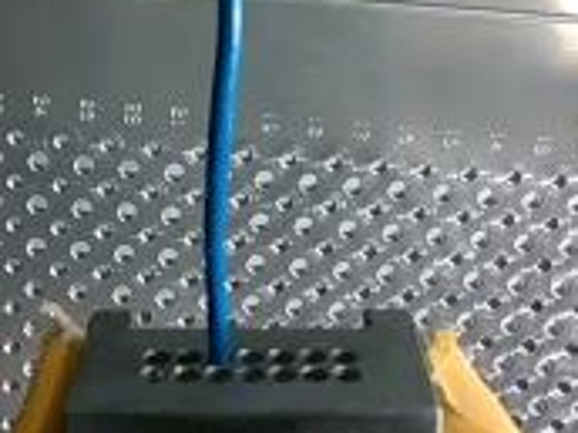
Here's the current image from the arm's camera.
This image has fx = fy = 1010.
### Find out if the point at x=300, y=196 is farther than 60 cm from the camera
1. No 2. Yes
1

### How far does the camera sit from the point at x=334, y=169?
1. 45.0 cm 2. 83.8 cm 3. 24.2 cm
1

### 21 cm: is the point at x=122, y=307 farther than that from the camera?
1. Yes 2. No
1

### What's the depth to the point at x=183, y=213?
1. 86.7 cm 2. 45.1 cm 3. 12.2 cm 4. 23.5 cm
2

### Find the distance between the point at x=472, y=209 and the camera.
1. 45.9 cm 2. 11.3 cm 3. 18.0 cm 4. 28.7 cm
1

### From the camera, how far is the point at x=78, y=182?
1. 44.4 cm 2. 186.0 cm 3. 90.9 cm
1

